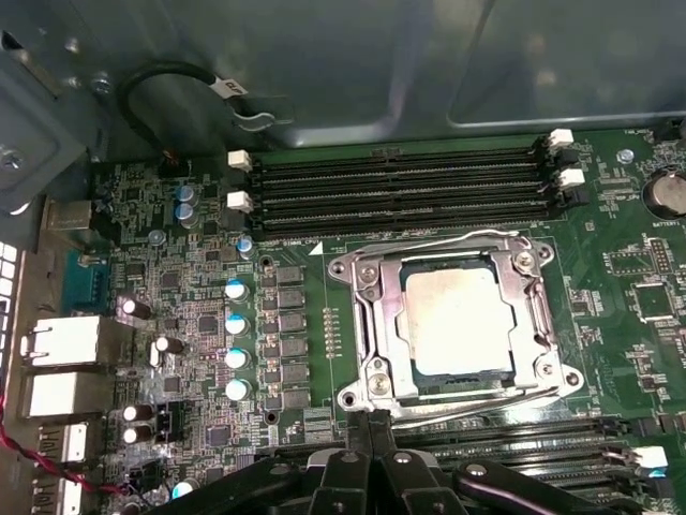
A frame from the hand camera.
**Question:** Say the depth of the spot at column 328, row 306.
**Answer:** 0.188 m

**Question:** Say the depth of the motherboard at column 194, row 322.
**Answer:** 0.186 m

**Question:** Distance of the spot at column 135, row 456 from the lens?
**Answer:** 0.169 m

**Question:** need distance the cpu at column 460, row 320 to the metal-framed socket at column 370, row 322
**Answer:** 0.038 m

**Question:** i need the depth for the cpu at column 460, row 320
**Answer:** 0.179 m

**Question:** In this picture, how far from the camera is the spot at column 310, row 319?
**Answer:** 0.186 m

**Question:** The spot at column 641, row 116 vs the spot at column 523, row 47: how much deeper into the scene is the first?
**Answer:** 0.048 m

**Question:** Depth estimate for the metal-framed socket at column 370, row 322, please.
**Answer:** 0.181 m

